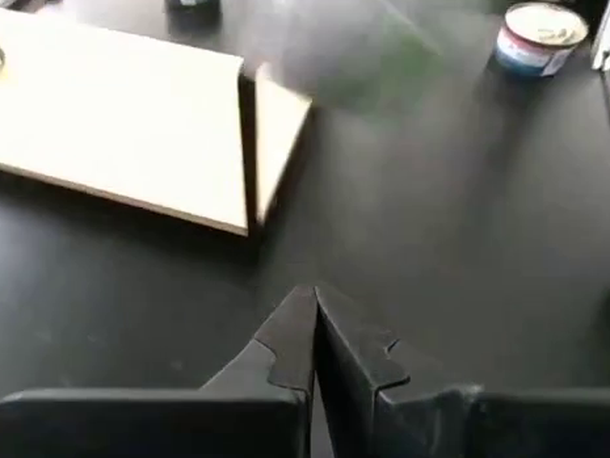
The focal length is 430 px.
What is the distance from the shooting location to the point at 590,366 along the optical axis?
1.065ft

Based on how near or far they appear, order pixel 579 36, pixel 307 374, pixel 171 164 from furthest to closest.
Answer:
pixel 579 36 > pixel 171 164 > pixel 307 374

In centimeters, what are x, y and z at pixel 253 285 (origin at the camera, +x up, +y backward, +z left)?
(-4.6, -34.3, 4.2)

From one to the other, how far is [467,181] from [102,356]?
356mm

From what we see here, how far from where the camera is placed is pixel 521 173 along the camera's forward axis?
16.96 inches

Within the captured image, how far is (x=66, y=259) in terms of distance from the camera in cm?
34.4

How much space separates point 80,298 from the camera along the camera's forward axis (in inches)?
12.81

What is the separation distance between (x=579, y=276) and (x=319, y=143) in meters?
0.26

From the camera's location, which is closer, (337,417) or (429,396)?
(429,396)

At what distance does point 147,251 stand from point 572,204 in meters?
0.39

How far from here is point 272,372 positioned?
0.06 metres

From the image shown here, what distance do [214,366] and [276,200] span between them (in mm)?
159

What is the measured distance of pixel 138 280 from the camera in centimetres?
33.8

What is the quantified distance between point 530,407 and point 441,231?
364 millimetres

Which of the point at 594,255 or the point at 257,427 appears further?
the point at 594,255

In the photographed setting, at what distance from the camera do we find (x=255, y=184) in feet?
0.89

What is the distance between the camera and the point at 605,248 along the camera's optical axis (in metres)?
0.39

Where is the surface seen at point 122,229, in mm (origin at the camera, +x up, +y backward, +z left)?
(0, -365, 161)

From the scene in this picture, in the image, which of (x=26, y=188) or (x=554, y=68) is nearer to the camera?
(x=26, y=188)

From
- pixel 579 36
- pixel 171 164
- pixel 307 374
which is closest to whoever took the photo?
pixel 307 374

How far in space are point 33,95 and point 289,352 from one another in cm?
43.2

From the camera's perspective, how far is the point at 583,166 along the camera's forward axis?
441 millimetres

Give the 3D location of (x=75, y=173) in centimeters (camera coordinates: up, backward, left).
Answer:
(4.5, -33.3, 18.7)
